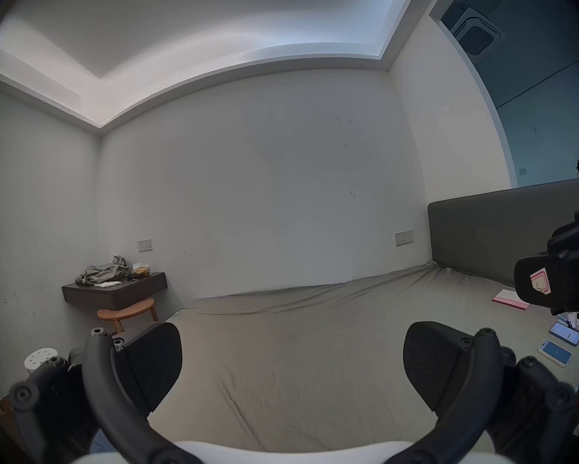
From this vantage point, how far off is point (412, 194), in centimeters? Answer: The depth is 140.6 cm.
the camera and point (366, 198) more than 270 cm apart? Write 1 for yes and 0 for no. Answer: 0
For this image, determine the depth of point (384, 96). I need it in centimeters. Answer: Somewhere near 138.5 cm.
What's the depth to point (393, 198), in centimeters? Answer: 141.4 cm, roughly.
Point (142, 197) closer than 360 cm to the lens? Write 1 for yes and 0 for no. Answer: 1
